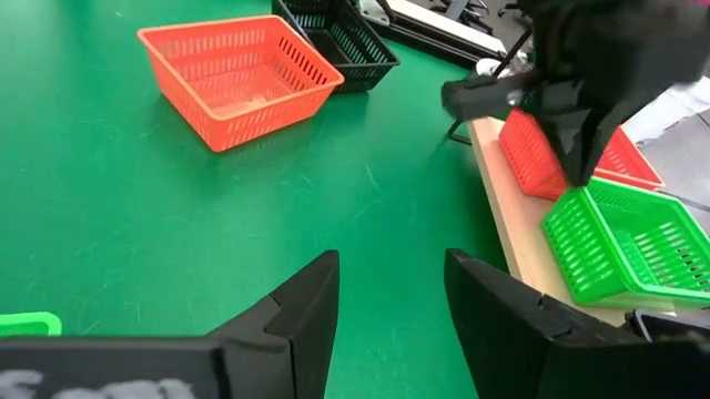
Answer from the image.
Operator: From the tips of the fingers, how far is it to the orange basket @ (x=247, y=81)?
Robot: 33.9 cm.
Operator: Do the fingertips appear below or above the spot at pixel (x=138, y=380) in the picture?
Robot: The fingertips appear above the spot at pixel (x=138, y=380) in the picture.
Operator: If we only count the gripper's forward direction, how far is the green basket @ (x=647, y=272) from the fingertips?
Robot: Around 21.5 cm to go.
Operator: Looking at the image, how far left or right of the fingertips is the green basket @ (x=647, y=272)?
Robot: About 28.2 cm right, I think.
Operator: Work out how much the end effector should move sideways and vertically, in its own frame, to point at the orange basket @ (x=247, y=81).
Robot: It's 12.7 cm left and 4.2 cm up.
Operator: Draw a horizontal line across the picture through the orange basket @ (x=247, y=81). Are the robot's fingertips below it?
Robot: Yes.
